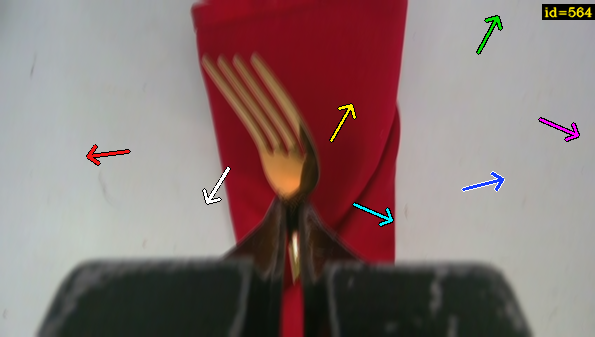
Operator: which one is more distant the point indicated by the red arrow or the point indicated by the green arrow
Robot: The point indicated by the red arrow.
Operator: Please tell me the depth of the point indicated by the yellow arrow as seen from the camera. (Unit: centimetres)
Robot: 15.4 cm.
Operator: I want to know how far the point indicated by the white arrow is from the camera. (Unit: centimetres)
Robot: 17.6 cm.
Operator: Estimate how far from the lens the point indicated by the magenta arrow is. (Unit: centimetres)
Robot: 16.1 cm.
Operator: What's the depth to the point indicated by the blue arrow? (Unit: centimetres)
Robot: 16.8 cm.
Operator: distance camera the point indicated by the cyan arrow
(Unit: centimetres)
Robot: 17.1 cm.
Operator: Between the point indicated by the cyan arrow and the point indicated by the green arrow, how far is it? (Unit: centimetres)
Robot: 11.6 cm.
